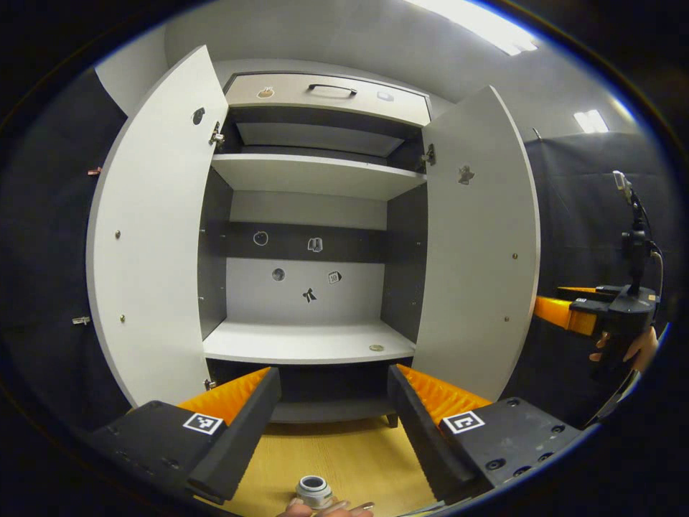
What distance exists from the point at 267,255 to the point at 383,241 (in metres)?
0.37

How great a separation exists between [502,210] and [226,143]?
60.1 cm

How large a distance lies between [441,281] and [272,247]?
48.7cm

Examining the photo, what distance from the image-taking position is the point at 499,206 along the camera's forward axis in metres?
0.28

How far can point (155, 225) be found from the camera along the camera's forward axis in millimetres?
219

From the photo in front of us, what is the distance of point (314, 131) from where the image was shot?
55.7cm

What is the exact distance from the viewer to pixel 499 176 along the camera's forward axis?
0.27 m

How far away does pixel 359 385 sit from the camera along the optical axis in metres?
0.60

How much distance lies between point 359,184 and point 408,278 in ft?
1.01

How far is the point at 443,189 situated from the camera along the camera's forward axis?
420 millimetres

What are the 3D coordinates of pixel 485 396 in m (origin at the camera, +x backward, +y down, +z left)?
(-0.245, 0.239, -0.224)

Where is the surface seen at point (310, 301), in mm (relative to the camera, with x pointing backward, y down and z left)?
(-700, 154, 106)

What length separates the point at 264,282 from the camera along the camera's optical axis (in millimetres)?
668

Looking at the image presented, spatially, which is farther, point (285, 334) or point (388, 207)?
point (388, 207)

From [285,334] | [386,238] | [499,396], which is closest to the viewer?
[499,396]

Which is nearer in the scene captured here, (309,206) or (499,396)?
(499,396)

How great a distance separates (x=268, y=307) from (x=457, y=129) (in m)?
0.73

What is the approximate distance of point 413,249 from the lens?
0.56 metres

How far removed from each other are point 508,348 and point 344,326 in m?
0.49

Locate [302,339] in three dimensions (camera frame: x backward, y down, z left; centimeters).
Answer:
(-53.5, 23.0, 10.3)

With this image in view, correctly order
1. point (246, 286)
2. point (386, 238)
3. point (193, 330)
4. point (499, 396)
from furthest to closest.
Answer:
1. point (386, 238)
2. point (246, 286)
3. point (193, 330)
4. point (499, 396)

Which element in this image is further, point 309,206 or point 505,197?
point 309,206

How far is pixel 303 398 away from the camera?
51.6cm
